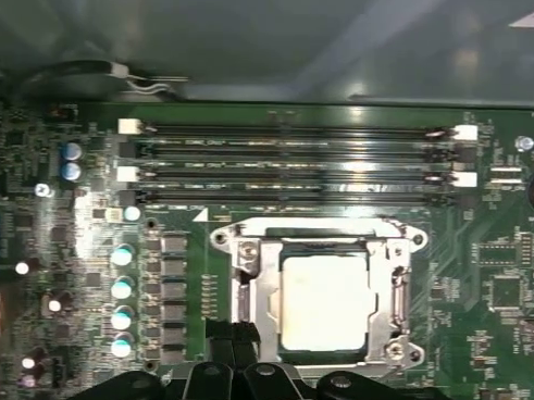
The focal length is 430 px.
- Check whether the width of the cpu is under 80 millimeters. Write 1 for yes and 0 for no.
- 1
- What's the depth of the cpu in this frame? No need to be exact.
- 197 millimeters
